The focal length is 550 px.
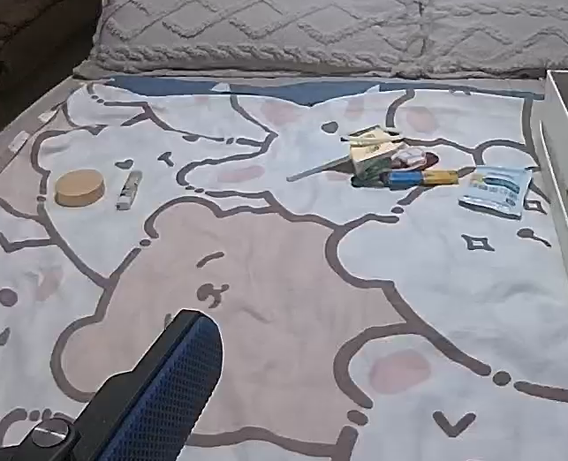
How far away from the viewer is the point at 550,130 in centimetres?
54.4

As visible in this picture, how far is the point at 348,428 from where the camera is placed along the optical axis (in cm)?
36.0

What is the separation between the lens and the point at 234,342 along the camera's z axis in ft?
1.465

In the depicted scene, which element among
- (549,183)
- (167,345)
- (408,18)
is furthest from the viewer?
(408,18)

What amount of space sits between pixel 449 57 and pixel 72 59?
746mm

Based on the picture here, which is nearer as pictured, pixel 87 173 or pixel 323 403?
pixel 323 403

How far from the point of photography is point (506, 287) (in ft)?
1.460

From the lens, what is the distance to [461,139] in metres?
0.664

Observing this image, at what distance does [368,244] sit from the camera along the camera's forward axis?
52.3 centimetres

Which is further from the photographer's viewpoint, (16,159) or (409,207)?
(16,159)

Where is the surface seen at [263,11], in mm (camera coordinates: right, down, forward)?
(-53, -396, 957)

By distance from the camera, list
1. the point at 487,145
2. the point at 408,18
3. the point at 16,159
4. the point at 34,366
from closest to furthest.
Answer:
the point at 34,366 → the point at 487,145 → the point at 16,159 → the point at 408,18

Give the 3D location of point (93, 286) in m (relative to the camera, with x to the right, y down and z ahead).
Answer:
(-0.194, 0.059, 0.525)

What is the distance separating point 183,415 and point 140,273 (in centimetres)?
45.1

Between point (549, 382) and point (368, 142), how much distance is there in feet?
1.256

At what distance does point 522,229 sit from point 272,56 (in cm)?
60.8

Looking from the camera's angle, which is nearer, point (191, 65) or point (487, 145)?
point (487, 145)

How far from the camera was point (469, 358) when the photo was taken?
0.390 meters

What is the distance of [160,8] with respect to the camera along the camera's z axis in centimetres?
99.1

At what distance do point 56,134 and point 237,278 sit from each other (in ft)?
1.455

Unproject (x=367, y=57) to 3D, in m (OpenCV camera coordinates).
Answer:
(0.141, -0.306, 0.927)

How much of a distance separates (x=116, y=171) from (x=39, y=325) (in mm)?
284

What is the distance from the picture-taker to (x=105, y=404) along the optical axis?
8.9cm
